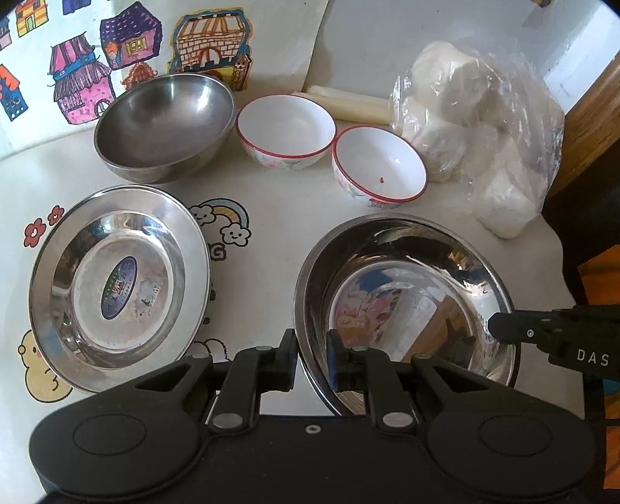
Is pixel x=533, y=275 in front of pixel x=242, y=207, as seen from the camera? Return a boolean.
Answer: false
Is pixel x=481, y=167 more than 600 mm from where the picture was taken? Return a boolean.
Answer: false
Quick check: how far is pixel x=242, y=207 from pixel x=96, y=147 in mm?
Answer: 138
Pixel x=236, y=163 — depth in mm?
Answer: 246
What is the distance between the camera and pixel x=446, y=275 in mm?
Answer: 205
